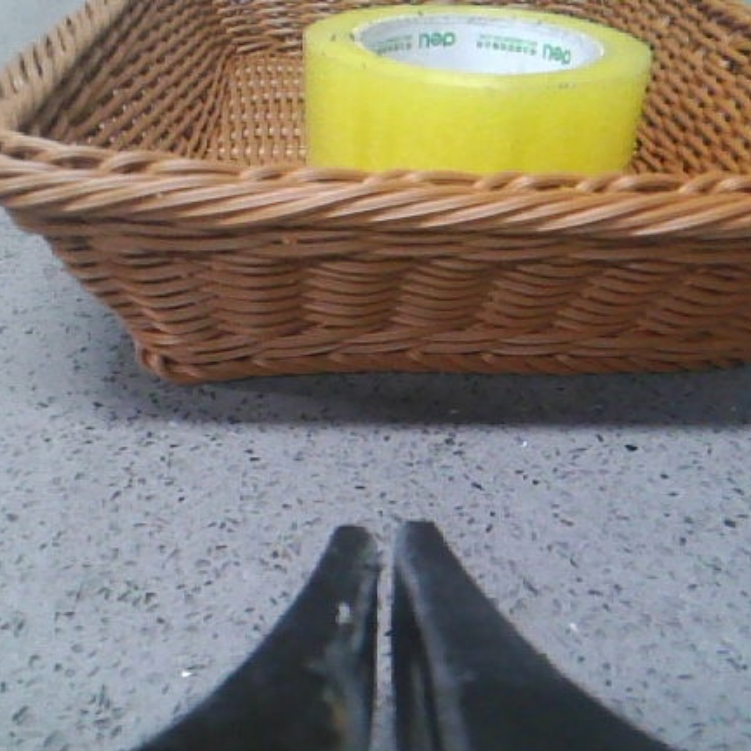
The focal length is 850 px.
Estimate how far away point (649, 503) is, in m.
0.198
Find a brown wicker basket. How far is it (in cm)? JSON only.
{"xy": [435, 280], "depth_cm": 19.5}
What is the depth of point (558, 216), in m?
0.174
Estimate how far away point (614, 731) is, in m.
0.065
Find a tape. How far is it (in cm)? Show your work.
Position in the image: (473, 91)
Edges: (304, 87), (643, 92)
Size in pixels = sqrt((643 - 304)^2 + (92 - 87)^2) = 339 px
Actual size: about 10.3 cm
Depth = focal length * actual size / size in pixels = 850 * 10.3 / 339 = 25.8 cm
